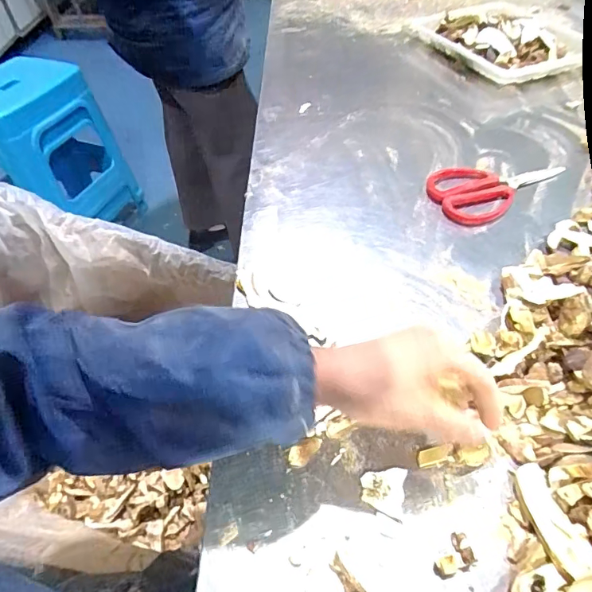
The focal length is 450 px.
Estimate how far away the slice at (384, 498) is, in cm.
31.5
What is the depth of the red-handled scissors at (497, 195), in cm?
53.0
